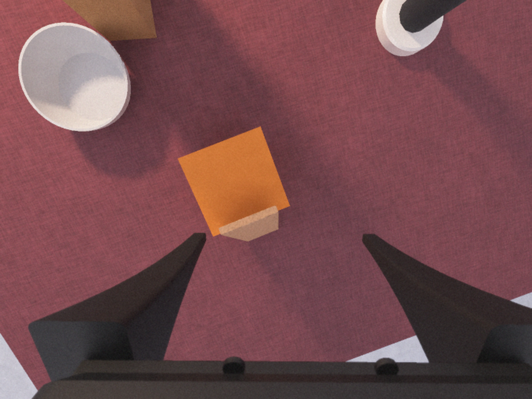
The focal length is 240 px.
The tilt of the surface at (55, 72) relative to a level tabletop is 55°.
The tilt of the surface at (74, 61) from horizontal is 0°.
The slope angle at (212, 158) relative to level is 0°.
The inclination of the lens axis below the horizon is 78°.
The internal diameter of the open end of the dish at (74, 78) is 11.4 centimeters.
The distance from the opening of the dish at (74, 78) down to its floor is 3.6 centimeters.
